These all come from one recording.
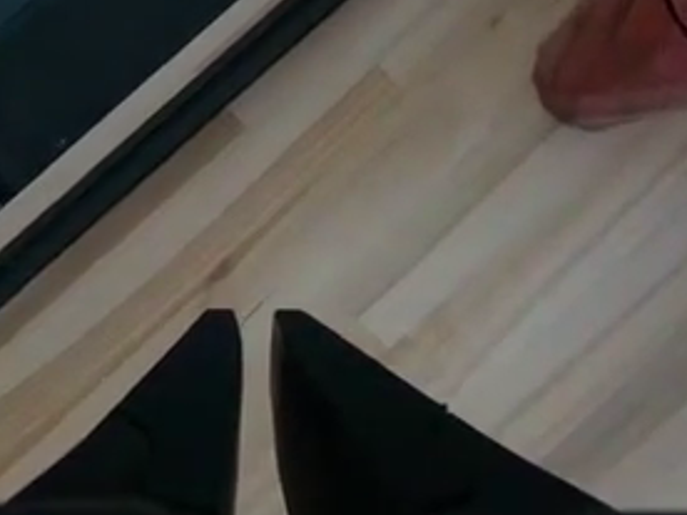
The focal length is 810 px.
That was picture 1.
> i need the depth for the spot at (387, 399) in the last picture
Approx. 3.2 inches.
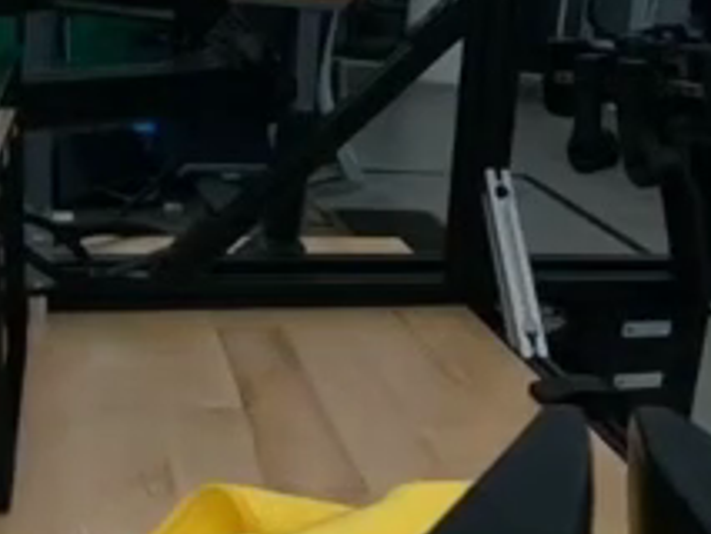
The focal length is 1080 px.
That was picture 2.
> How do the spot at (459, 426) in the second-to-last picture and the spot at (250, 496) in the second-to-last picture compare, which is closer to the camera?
The spot at (459, 426) in the second-to-last picture.
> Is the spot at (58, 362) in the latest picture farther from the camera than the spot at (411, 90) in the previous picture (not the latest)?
Yes.
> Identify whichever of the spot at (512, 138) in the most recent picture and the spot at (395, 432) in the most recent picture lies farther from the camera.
The spot at (512, 138) in the most recent picture.
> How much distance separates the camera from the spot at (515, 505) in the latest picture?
Approx. 3.2 inches.
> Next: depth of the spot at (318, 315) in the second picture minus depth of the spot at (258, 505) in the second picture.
Approx. 13.7 inches.
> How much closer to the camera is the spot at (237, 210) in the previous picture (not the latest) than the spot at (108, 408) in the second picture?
7.5 inches.
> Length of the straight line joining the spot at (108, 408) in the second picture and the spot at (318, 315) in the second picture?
Approx. 8.4 inches.
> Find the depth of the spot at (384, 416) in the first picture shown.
Approx. 3.0 inches.
